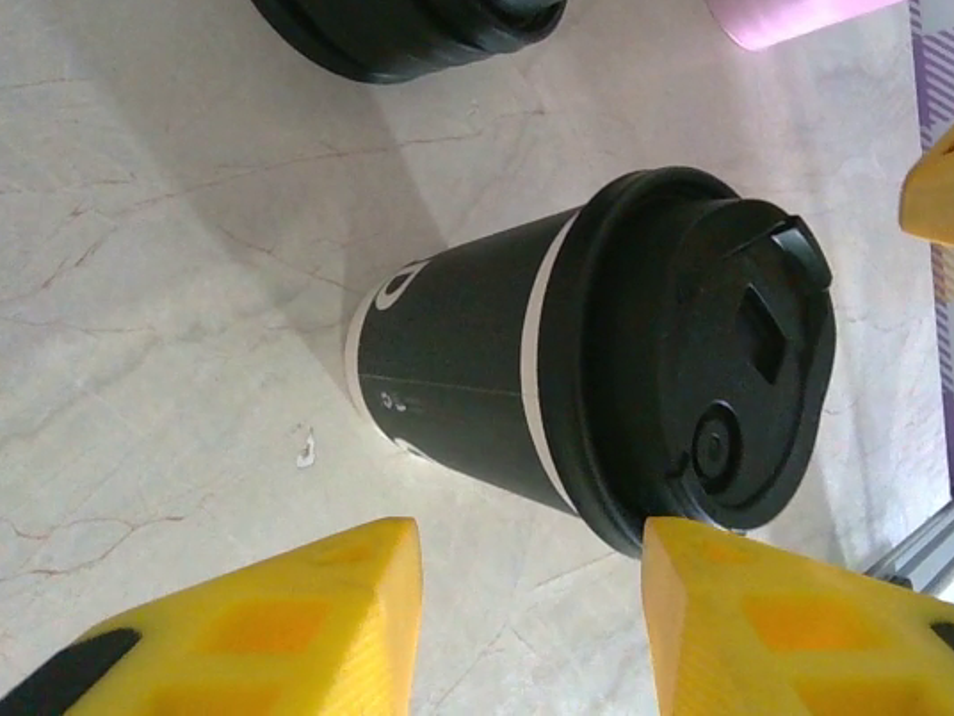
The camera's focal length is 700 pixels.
Input: distance left right from fingers to the dark paper cup seen at column 474, row 360? Report lengths in cm. Format: JSON Positive means right.
Output: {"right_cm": -1.2}
Input: Would the gripper still be short of the dark paper cup seen at column 474, row 360 after advancing 3.4 centimetres in the direction it points? Format: JSON
Output: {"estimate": true}
